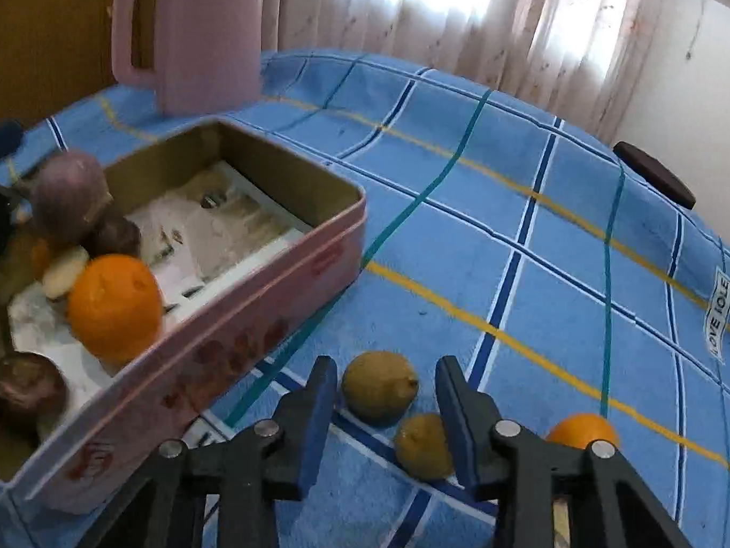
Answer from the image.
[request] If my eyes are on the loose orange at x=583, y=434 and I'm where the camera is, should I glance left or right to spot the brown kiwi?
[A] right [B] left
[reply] B
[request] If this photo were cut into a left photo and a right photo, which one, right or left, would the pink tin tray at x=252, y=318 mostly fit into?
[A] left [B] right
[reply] A
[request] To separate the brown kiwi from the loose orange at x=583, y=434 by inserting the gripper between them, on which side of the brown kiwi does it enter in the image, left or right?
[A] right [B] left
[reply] A
